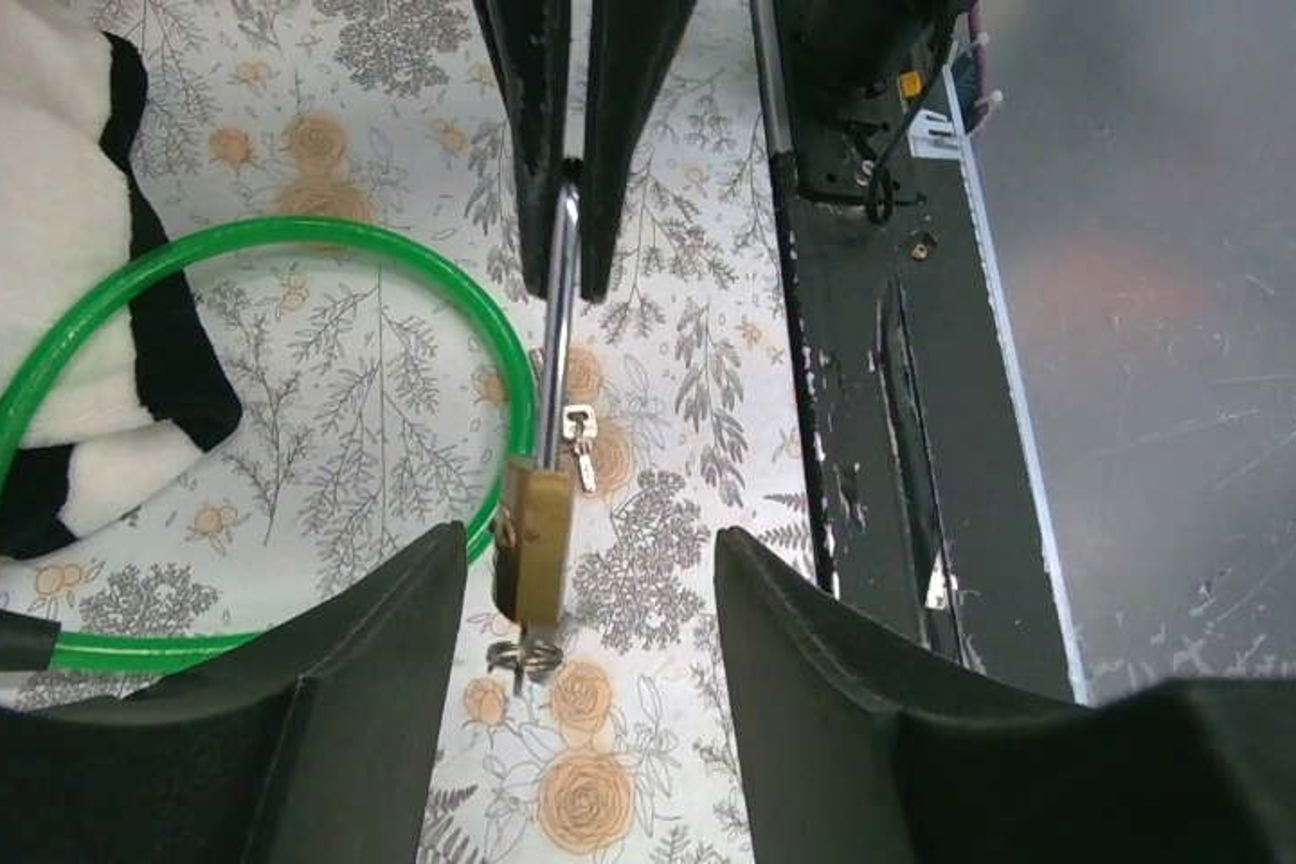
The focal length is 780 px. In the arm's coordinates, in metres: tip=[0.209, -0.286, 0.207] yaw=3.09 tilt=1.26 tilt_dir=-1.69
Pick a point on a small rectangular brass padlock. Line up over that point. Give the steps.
Small rectangular brass padlock: at (533, 539)
Going straight down, the gripper lands at: (506, 652)
Gap right in the picture ≈ -0.013 m (measured parallel to the ground, though from here the point appears right of the landing spot)
Gap up in the picture ≈ -0.006 m (measured parallel to the ground, though from here the point appears above the landing spot)
Picture right, in the arm's axes = (cos(yaw), sin(yaw)) = (cos(3.09), sin(3.09)) = (-0.999, 0.052)
Picture up, in the arm's axes = (-sin(yaw), cos(yaw)) = (-0.052, -0.999)
Move = gap right · picture right + gap up · picture up = -0.013 · (-0.999, 0.052) + (-0.006) · (-0.052, -0.999) = (0.013, 0.005) m
New position = tip + move = (0.209, -0.286) + (0.013, 0.005) = (0.222, -0.281) m
Length of the move = √(0.013² + 0.005²) = 0.014 m
Lined up before moving (within 0.02 m)? 0.014 < 0.02, so yes
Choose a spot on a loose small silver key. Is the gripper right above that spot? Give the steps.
Loose small silver key: at (580, 427)
Going straight down, the gripper lands at: (506, 652)
Gap right in the picture ≈ 0.029 m
Gap up in the picture ≈ 0.101 m
Picture right, in the arm's axes = (cos(yaw), sin(yaw)) = (cos(3.09), sin(3.09)) = (-0.999, 0.052)
Picture up, in the arm's axes = (-sin(yaw), cos(yaw)) = (-0.052, -0.999)
Move = gap right · picture right + gap up · picture up = 0.029 · (-0.999, 0.052) + 0.101 · (-0.052, -0.999) = (-0.034, -0.099) m
New position = tip + move = (0.209, -0.286) + (-0.034, -0.099) = (0.175, -0.385) m
Length of the move = √((-0.034)² + (-0.099)²) = 0.105 m
Lined up (within 0.02 m)? 0.105 ≥ 0.02, so no
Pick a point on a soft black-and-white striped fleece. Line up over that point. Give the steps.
Soft black-and-white striped fleece: at (15, 216)
Going straight down, the gripper lands at: (506, 652)
Gap right in the picture ≈ -0.195 m
Gap up in the picture ≈ 0.144 m
Picture right, in the arm's axes = (cos(yaw), sin(yaw)) = (cos(3.09), sin(3.09)) = (-0.999, 0.052)
Picture up, in the arm's axes = (-sin(yaw), cos(yaw)) = (-0.052, -0.999)
Move = gap right · picture right + gap up · picture up = -0.195 · (-0.999, 0.052) + 0.144 · (-0.052, -0.999) = (0.187, -0.154) m
New position = tip + move = (0.209, -0.286) + (0.187, -0.154) = (0.396, -0.440) m
Length of the move = √(0.187² + (-0.154)²) = 0.242 m
Lined up before moving (within 0.02 m)? 0.242 ≥ 0.02, so no
